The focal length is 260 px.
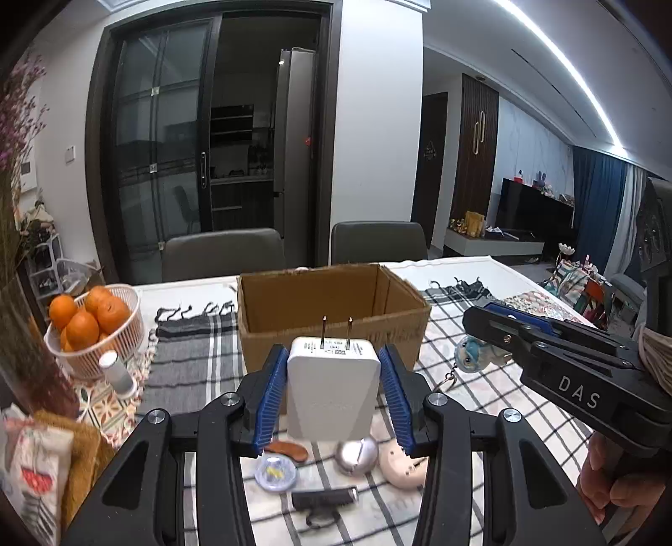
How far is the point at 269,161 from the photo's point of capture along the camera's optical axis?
3239 millimetres

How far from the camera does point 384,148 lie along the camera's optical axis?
1.435 meters

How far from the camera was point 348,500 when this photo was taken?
20.0 centimetres

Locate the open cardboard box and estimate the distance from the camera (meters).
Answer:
(332, 311), 0.439 meters

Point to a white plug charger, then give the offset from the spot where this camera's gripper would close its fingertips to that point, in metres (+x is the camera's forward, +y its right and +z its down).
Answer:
(332, 388), offset (-0.022, 0.000, 0.011)

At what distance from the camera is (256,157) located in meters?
3.199

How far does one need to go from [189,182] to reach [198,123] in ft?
1.191

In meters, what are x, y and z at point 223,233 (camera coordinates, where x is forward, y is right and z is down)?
(0.685, -0.315, -0.149)

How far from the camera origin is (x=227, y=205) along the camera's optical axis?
309.2cm

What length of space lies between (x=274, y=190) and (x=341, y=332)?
1.563 meters

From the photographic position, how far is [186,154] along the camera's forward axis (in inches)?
46.93

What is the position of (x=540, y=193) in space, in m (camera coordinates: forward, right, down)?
(2.748, 3.094, -1.368)

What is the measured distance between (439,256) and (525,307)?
8.074 feet

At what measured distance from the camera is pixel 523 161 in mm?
2611

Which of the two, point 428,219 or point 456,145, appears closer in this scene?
point 456,145

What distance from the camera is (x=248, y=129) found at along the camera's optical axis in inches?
112.12

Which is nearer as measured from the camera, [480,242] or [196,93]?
[196,93]

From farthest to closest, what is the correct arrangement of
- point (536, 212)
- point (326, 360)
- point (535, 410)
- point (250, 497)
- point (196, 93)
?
1. point (536, 212)
2. point (196, 93)
3. point (535, 410)
4. point (250, 497)
5. point (326, 360)

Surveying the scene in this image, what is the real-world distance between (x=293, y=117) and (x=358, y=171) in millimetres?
566
